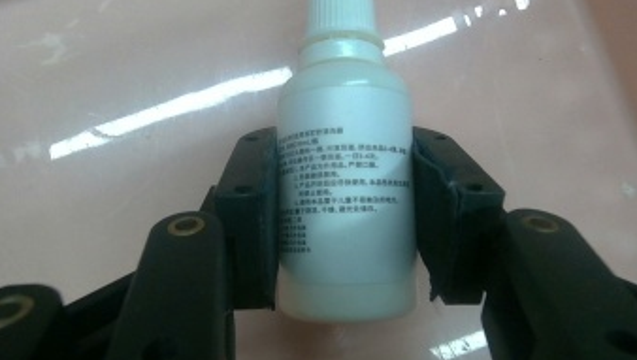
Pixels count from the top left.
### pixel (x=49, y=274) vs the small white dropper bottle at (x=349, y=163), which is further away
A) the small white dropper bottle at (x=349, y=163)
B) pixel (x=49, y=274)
B

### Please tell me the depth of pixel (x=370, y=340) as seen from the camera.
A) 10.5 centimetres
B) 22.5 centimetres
A

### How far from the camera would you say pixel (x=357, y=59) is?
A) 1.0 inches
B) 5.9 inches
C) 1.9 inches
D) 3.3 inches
D

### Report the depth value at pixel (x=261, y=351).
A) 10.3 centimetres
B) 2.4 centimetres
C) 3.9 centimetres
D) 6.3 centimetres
A

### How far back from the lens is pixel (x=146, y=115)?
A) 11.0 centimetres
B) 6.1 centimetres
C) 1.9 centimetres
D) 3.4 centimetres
A

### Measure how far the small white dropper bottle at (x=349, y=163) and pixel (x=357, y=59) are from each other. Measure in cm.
2.2 centimetres

